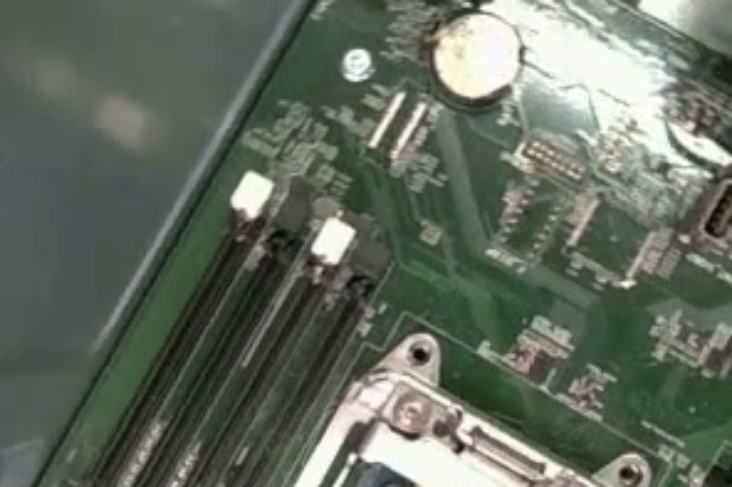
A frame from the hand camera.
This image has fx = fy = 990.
Please say whether the coin battery is too wide for gripper fingers that open to 0.05 m.
no
Which side of the image should the coin battery move toward to become horizontally centred?
left
